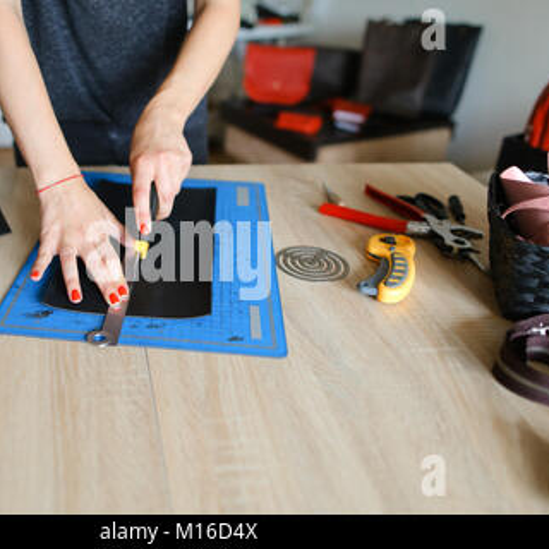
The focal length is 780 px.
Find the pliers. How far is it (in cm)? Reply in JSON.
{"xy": [414, 227], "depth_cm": 102.3}
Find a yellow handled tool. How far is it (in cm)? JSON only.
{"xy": [390, 268], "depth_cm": 92.5}
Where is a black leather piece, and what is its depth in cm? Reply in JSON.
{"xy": [141, 289], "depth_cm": 89.1}
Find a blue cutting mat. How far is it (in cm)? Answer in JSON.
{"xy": [156, 331], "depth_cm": 82.9}
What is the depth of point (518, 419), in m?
0.744
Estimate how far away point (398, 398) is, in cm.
76.3
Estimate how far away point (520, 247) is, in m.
0.825
